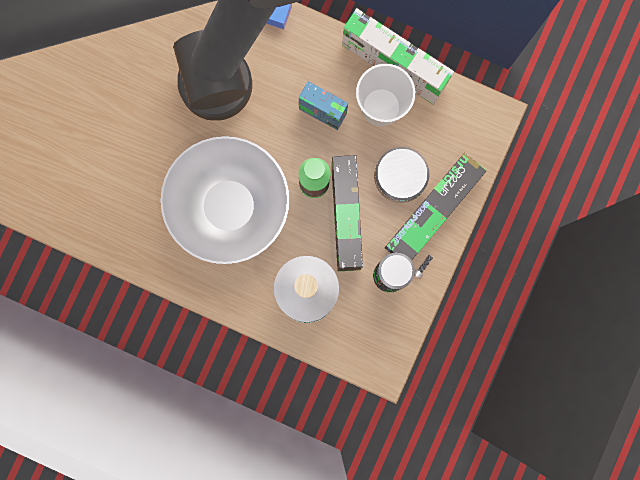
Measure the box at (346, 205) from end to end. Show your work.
Actual size: about 17.2 cm
Edge pixels: (343, 156), (350, 270)
Size in the image = sqrt((350 - 343)^2 + (270 - 156)^2) = 114 px
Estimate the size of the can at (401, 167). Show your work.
Actual size: about 8.6 cm
Edge pixels: (401, 147), (401, 202)
Size in the image = 202 - 147 = 55 px
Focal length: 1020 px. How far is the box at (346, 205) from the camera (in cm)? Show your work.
Distance = focal length * actual size / size in the image = 1020 * 17.2 / 114 = 153.9 cm
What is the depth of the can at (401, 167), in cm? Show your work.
Distance = focal length * actual size / size in the image = 1020 * 8.6 / 55 = 159.5 cm
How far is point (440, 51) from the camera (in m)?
2.547
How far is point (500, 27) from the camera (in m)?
2.293
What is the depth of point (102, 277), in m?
2.488
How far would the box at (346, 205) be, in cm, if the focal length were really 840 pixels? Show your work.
Distance = focal length * actual size / size in the image = 840 * 17.2 / 114 = 126.7 cm
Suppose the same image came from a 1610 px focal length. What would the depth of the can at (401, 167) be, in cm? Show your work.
Distance = focal length * actual size / size in the image = 1610 * 8.6 / 55 = 251.7 cm
